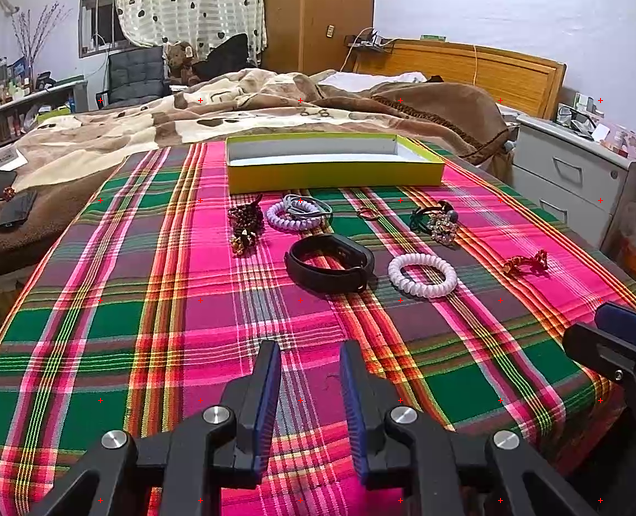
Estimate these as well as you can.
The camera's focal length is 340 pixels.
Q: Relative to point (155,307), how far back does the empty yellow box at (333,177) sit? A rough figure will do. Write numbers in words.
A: eighteen centimetres
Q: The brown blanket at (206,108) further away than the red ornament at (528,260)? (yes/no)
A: yes
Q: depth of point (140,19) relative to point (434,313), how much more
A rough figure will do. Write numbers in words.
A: one hundred sixty-five centimetres
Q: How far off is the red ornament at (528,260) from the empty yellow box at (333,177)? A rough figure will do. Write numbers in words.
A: twenty-four centimetres
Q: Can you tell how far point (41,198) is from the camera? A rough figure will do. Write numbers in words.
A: fifty-one centimetres
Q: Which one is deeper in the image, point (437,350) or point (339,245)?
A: point (339,245)
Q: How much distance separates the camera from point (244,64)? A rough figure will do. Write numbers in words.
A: two hundred forty-one centimetres
